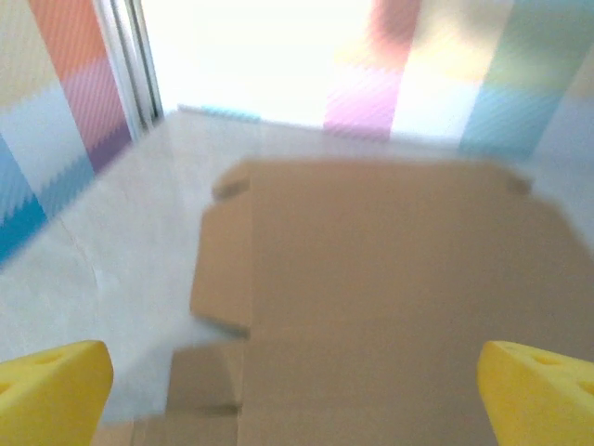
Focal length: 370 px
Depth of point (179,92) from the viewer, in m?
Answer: It's roughly 0.505 m from the lens.
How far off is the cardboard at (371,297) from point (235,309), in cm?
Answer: Straight line: 10.7 cm.
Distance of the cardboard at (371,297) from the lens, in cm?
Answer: 28.8 cm or so.
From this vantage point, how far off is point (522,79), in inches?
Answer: 15.6 in.
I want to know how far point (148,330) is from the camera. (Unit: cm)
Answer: Looks like 25.9 cm.
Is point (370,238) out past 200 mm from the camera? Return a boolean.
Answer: true
